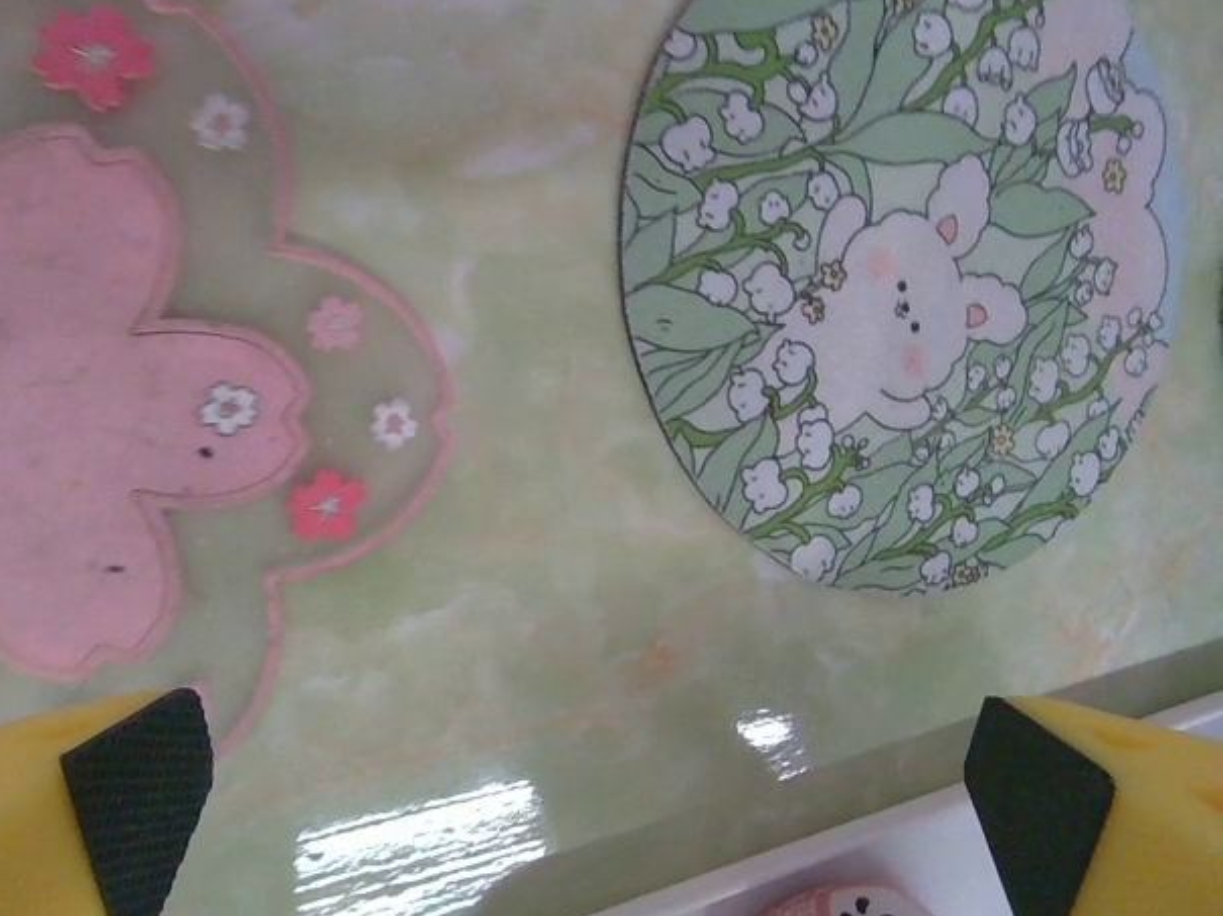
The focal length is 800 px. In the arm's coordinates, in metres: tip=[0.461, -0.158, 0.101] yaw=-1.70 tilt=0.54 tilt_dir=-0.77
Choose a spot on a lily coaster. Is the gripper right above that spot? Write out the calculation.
Lily coaster: at (898, 278)
Spot straight below the gripper: (458, 542)
Offset right in the picture ≈ 0.112 m
Offset up in the picture ≈ 0.062 m
Picture right, in the arm's axes = (cos(yaw), sin(yaw)) = (cos(-1.70), sin(-1.70)) = (-0.129, -0.992)
Picture up, in the arm's axes = (-sin(yaw), cos(yaw)) = (0.992, -0.129)
Move = offset right · picture right + offset up · picture up = 0.112 · (-0.129, -0.992) + 0.062 · (0.992, -0.129) = (0.047, -0.119) m
Goal = tip + move = (0.461, -0.158) + (0.047, -0.119) = (0.508, -0.277) m
Distance to move = √(0.047² + (-0.119)²) = 0.128 m
Lined up (within 0.02 m)? 0.128 ≥ 0.02, so no
